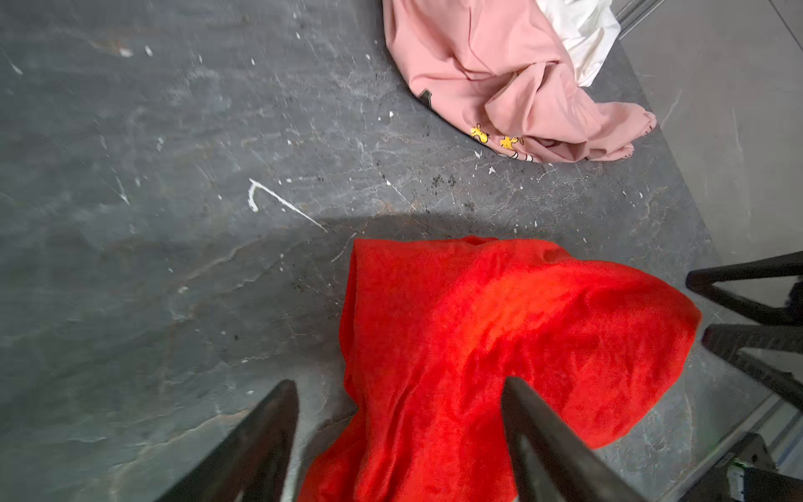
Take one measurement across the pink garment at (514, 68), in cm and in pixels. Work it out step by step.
True size ~ 15.5 cm
Edge pixels: (458, 128), (553, 29)
Size in pixels = sqrt((553 - 458)**2 + (128 - 29)**2) = 137 px
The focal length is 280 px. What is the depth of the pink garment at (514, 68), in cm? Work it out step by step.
Distance from the camera = focal length * true size / size in pixels = 280 * 15.5 / 137 = 31.7 cm
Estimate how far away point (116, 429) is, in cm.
15.4
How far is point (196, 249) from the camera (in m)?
0.193
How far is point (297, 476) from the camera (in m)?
0.179
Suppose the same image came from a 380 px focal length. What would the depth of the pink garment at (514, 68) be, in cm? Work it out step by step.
Distance from the camera = focal length * true size / size in pixels = 380 * 15.5 / 137 = 43.0 cm
